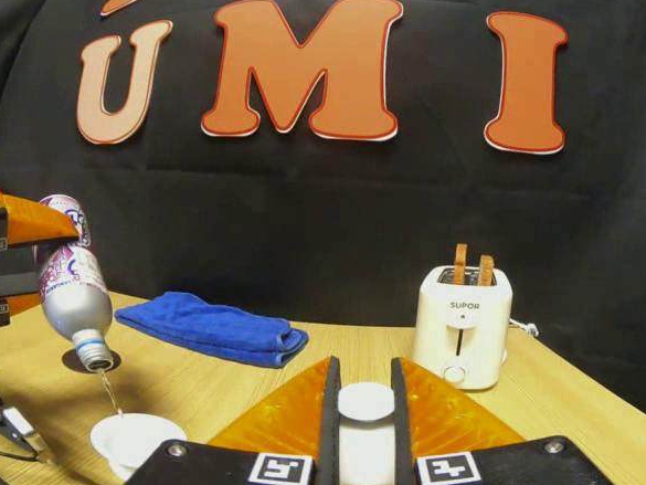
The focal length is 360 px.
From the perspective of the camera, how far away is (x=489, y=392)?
1.216 feet

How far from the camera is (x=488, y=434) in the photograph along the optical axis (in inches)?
3.34

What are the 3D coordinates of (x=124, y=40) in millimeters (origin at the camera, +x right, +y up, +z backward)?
(-471, 490, -582)

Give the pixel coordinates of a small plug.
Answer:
(18,425)

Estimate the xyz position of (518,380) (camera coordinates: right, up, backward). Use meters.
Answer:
(0.247, -0.216, -0.384)

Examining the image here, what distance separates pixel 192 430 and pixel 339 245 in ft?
1.34

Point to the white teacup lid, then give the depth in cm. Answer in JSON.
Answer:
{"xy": [364, 403], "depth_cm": 11.7}

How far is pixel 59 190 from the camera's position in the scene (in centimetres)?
68.4

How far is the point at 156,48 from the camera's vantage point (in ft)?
1.86

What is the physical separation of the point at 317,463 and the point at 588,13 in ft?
2.60

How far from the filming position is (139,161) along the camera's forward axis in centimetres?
62.8

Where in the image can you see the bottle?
(67,291)

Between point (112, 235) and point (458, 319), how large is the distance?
690 millimetres

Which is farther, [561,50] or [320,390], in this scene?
[561,50]

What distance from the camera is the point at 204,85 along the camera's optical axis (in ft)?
1.88

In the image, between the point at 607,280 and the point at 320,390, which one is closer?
the point at 320,390

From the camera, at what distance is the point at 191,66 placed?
1.860 ft

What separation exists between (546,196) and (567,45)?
31.8 cm

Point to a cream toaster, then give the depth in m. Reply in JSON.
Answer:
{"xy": [464, 326], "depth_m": 0.366}

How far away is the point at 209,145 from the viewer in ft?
1.97

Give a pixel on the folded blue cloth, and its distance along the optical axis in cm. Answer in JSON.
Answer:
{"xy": [214, 327], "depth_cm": 56.2}

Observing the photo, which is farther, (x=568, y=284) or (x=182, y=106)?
(x=182, y=106)
